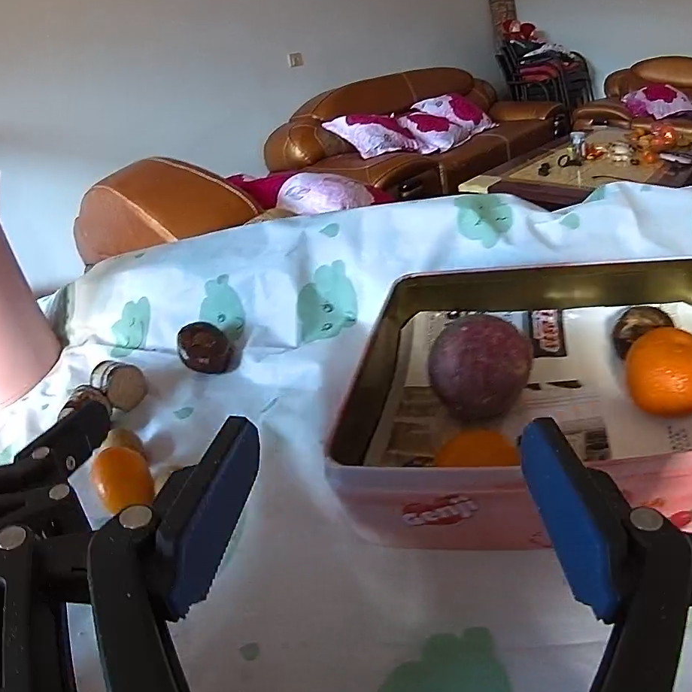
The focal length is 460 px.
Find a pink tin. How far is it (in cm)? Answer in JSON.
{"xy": [457, 514], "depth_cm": 15.1}
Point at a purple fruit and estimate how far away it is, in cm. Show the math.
Position in the image: (481, 368)
Endpoints: (452, 415), (503, 319)
Apparent size = √((503 - 452)² + (415 - 319)²) = 109 px
Real size ≈ 5.1 cm
Distance from the camera = focal length · real size / apparent size = 460 · 5.1 / 109 = 21.5 cm
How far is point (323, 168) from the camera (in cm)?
227.7
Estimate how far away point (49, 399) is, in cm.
30.3
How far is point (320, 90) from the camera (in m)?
2.780
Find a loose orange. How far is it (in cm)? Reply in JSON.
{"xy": [123, 478], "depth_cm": 19.5}
